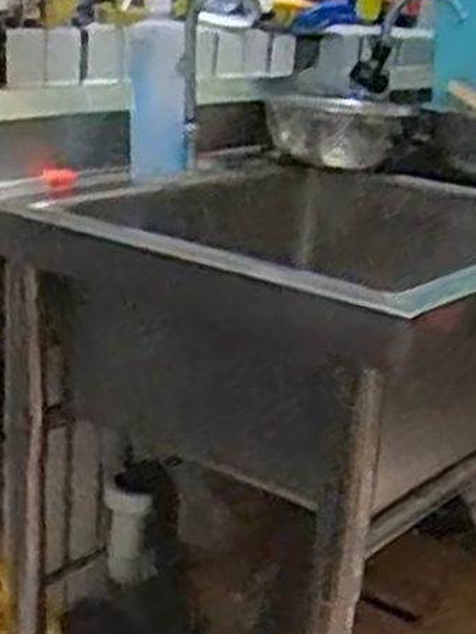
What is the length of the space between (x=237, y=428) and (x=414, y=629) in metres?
0.61

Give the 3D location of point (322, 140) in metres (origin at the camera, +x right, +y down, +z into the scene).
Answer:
(0.119, -0.248, 1.575)

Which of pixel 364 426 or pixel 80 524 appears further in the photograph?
pixel 80 524

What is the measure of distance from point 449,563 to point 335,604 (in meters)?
0.90

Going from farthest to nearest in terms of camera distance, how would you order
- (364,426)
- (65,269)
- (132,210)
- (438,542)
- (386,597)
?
(438,542) > (386,597) > (132,210) > (65,269) > (364,426)

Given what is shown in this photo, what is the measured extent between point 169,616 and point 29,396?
0.49m

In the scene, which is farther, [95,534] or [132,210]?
[95,534]

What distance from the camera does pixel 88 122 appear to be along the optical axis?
133.3 centimetres

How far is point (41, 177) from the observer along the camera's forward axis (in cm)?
130.8

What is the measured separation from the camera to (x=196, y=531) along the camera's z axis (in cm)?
166.5

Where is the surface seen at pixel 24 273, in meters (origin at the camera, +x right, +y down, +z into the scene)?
(-0.240, -0.047, 1.204)

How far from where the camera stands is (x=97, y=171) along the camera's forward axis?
4.394 ft

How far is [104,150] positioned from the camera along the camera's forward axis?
4.412 ft

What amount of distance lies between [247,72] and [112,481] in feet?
2.20

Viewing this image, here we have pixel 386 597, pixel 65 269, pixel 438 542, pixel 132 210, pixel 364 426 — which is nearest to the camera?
pixel 364 426

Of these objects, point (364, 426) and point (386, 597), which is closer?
point (364, 426)

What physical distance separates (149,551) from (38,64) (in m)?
0.71

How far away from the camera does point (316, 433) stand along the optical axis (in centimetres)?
102.2

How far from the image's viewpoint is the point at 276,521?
1609 millimetres

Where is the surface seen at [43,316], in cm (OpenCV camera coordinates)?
(-22.1, 0.0, 121.0)

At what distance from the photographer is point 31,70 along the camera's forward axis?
1312 millimetres

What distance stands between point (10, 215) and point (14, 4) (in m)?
0.22

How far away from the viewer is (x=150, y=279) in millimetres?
1163
